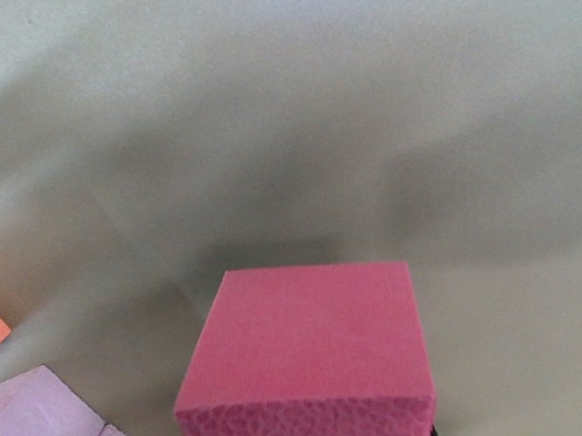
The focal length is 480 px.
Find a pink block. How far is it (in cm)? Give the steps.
Position in the image: (308, 383)
Edges: (176, 400), (424, 346)
Size in the image = sqrt((424 - 176)^2 + (400 - 346)^2) = 254 px
Physical size ≈ 6.0 cm
Depth = focal length * physical size / size in the image = 480 * 6.0 / 254 = 11.3 cm
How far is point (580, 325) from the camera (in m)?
0.26
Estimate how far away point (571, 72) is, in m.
0.20
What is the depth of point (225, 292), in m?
0.14
